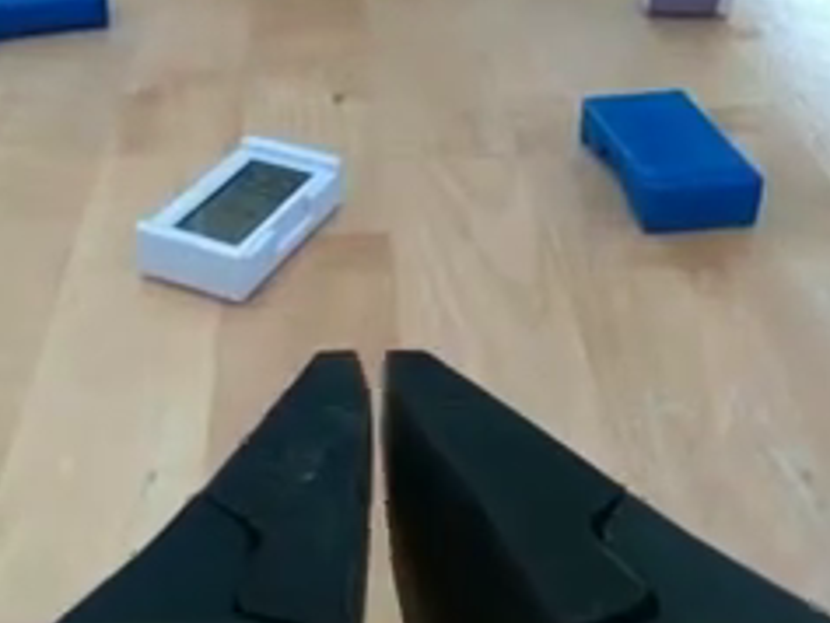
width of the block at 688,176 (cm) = 3.8
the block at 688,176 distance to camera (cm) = 32.4
